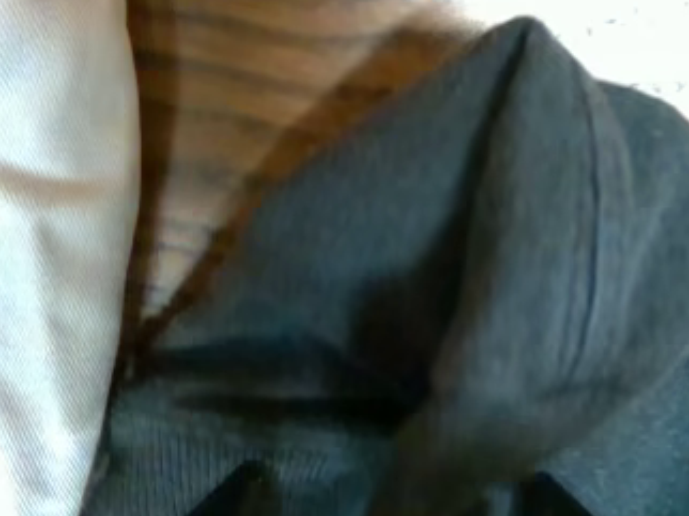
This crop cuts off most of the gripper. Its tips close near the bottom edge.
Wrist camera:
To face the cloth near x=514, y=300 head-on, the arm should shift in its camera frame up.
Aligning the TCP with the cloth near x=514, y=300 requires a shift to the right.
